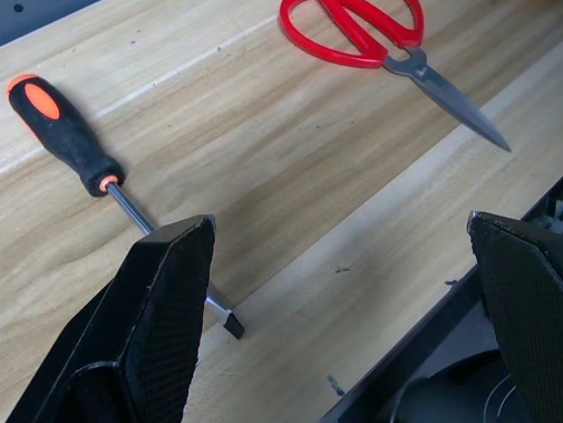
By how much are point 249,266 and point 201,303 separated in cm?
9.7

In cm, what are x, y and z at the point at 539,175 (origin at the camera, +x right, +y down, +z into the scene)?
(12.8, -1.8, 21.0)

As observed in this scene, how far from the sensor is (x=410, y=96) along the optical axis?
0.24 metres

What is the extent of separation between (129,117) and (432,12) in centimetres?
19.7

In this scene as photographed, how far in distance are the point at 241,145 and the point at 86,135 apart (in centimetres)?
7.6

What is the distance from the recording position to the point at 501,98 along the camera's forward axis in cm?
23.2

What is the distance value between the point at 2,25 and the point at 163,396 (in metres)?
0.32

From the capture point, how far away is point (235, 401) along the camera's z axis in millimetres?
169

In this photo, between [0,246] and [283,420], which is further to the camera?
[0,246]

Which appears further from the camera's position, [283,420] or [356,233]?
[356,233]

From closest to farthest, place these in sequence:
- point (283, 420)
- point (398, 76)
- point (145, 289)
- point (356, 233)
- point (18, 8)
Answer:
point (145, 289) < point (283, 420) < point (356, 233) < point (398, 76) < point (18, 8)

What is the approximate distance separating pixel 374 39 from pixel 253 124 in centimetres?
9.2

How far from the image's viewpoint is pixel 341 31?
0.878ft

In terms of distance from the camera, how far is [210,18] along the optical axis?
27.8 centimetres

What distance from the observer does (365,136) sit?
8.85 inches

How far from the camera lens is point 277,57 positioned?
25.7cm

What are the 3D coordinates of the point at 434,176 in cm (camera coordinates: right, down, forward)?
(7.4, -1.7, 21.1)

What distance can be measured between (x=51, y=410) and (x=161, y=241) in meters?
0.03

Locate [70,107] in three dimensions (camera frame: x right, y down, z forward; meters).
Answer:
(-0.108, -0.053, 0.225)

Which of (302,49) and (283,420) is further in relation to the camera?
(302,49)

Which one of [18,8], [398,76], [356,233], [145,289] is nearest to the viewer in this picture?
[145,289]

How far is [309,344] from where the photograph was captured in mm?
177

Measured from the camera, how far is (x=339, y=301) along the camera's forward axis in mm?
185
